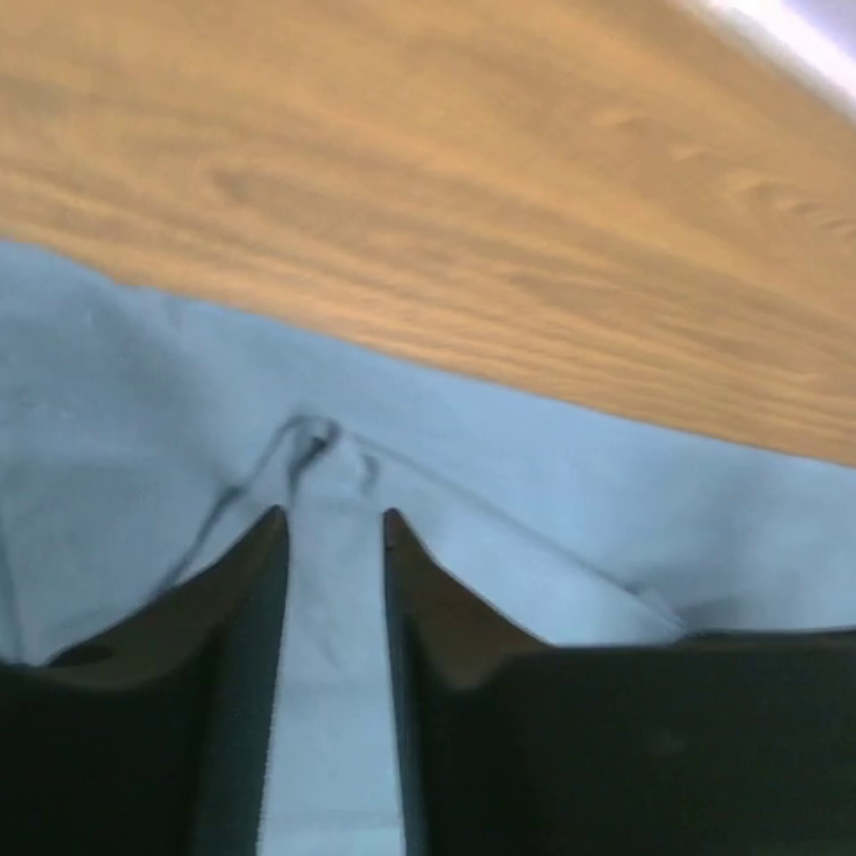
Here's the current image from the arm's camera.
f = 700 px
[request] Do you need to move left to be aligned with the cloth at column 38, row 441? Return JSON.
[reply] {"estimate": true}
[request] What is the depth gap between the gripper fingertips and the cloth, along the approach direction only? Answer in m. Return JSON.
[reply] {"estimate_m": 0.030}
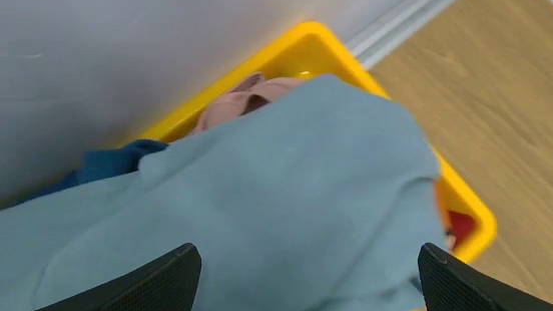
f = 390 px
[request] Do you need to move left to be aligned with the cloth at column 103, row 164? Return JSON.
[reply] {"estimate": true}
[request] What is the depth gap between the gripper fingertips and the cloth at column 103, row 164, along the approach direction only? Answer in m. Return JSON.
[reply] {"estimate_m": 0.075}
